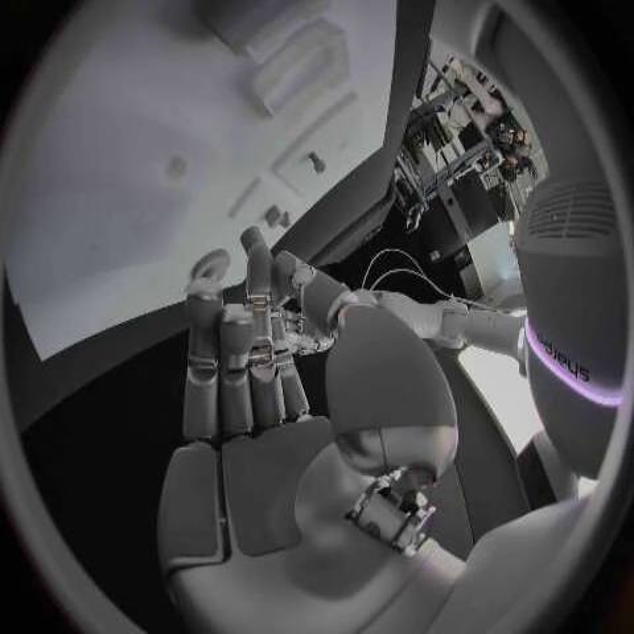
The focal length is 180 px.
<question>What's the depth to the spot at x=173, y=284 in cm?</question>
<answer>The spot at x=173, y=284 sits about 20.1 centimetres away.</answer>
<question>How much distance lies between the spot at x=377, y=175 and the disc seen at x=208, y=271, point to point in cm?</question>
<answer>Roughly 41.5 centimetres.</answer>
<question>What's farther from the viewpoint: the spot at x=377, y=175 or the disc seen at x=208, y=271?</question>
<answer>That would be the spot at x=377, y=175.</answer>
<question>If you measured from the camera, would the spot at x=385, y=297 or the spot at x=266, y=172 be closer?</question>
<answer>That's the spot at x=266, y=172.</answer>
